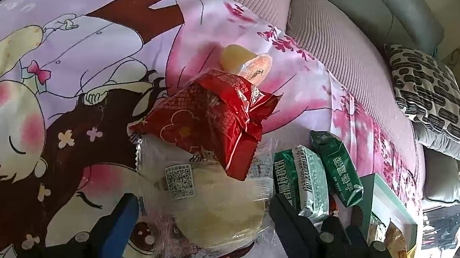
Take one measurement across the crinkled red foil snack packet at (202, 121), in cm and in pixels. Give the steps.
Real size ~ 5.0 cm
Edges: (189, 151), (226, 72)
Size in the image = sqrt((226 - 189)**2 + (151 - 72)**2) = 87 px
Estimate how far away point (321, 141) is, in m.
0.160
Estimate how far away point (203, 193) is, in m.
0.103
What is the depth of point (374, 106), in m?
0.309
